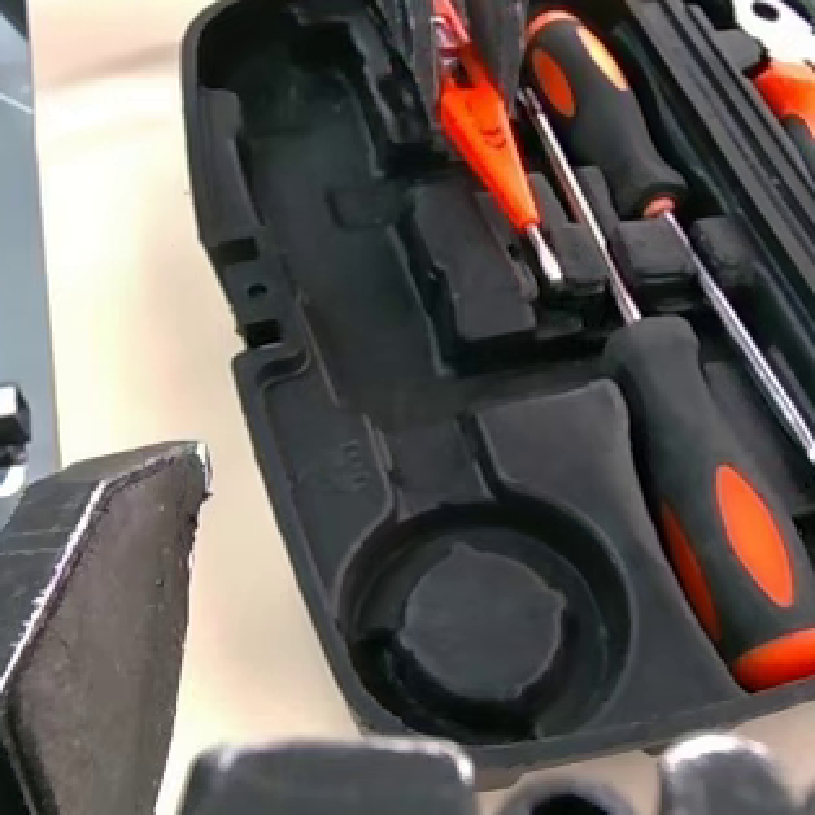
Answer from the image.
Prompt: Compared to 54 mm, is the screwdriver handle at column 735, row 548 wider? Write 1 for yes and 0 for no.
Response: 0

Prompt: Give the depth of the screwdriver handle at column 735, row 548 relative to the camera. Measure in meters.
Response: Close to 0.211 m.

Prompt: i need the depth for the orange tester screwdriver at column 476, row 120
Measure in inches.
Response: Looks like 10.6 in.

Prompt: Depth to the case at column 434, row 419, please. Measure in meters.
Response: Roughly 0.246 m from the viewpoint.

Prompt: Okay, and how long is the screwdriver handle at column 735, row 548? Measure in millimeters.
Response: close to 87 mm

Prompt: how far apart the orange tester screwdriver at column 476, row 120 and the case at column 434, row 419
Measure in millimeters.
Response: About 82 mm, straight-line.

